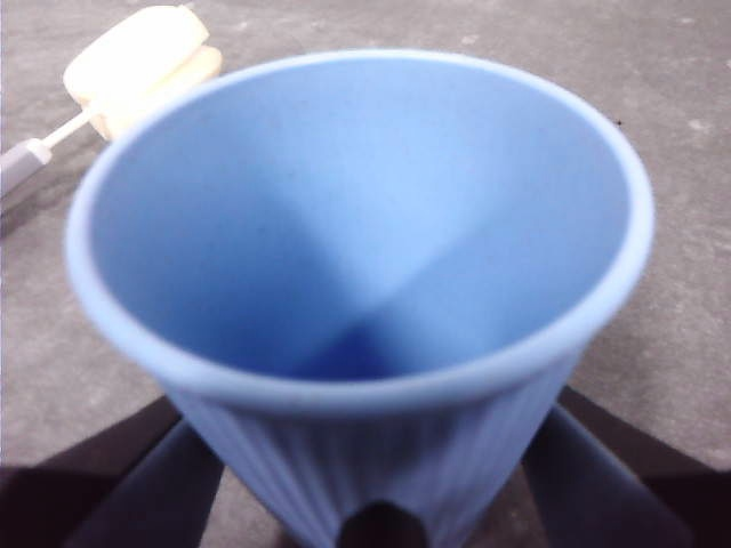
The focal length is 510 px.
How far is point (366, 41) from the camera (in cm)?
34.3
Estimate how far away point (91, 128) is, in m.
0.285
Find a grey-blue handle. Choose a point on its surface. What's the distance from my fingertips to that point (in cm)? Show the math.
Where the fingertips would meet: at (374, 371), depth ≈ 13.4 cm
Grey-blue handle: at (29, 154), depth ≈ 24.9 cm
Forward = object depth - fingertip depth = 24.9 - 13.4 = 11.5 cm
Right of the fingertips ≈ -16.6 cm
Down from the fingertips ≈ -8.3 cm
Total distance = √(forward² + right² + down²) = √(11.5² + (-16.6)² + (-8.3)²) = 21.8 cm
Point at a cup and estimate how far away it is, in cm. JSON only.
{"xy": [361, 256], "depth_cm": 12.3}
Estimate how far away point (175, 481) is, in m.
0.094
